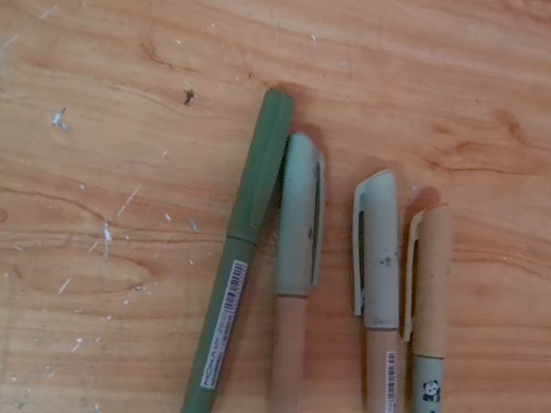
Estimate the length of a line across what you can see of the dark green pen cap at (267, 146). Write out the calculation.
Actual size ~ 5.5 cm
Opposite edges: (242, 239), (283, 93)
Size in pixels = sqrt((283 - 242)**2 + (239 - 93)**2) = 152 px
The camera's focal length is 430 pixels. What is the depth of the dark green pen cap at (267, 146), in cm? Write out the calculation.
Depth = focal length * actual size / size in pixels = 430 * 5.5 / 152 = 15.6 cm
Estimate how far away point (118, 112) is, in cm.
16.1
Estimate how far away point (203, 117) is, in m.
0.167
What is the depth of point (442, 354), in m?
0.167
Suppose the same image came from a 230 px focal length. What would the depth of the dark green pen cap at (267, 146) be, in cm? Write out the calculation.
Depth = focal length * actual size / size in pixels = 230 * 5.5 / 152 = 8.3 cm
